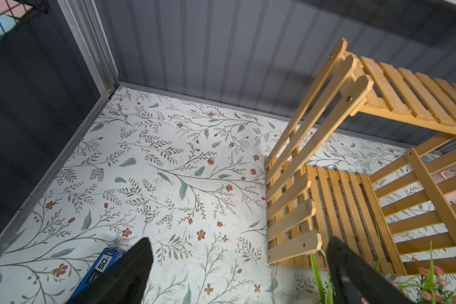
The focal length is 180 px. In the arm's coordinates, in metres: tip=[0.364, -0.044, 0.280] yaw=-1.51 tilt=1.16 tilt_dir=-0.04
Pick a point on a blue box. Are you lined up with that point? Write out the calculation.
Blue box: at (110, 254)
Where the gripper would land, going straight down: (202, 281)
Gap right in the image ≈ -0.142 m
Gap up in the image ≈ 0.026 m
Image right, in the arm's axes = (cos(yaw), sin(yaw)) = (cos(-1.51), sin(-1.51)) = (0.061, -0.998)
Image up, in the arm's axes = (-sin(yaw), cos(yaw)) = (0.998, 0.061)
Move = gap right × image right + gap up × image up = -0.142 × (0.061, -0.998) + 0.026 × (0.998, 0.061) = (0.017, 0.143) m
Goal = tip + move = (0.364, -0.044) + (0.017, 0.143) = (0.381, 0.099) m
Distance to move = √(0.017² + 0.143²) = 0.144 m
Lined up (within 0.02 m)? 0.144 ≥ 0.02, so no
